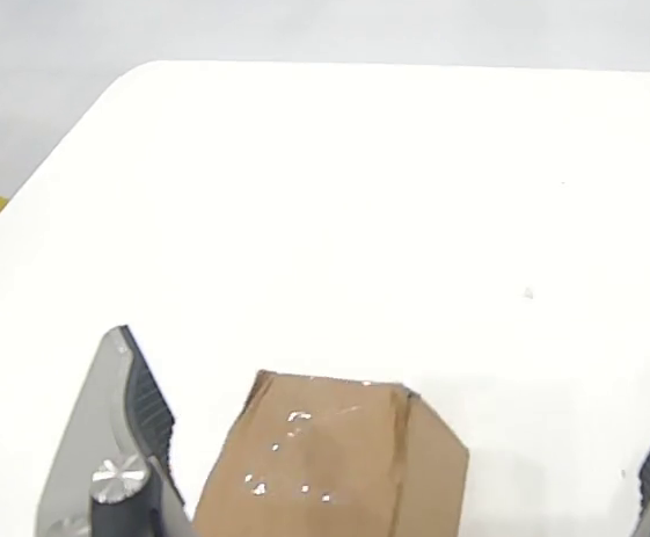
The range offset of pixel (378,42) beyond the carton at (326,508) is 156 cm.
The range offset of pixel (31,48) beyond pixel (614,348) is 261 cm.
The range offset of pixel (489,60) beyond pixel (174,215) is 102 cm.
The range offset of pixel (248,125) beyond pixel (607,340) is 23 cm.
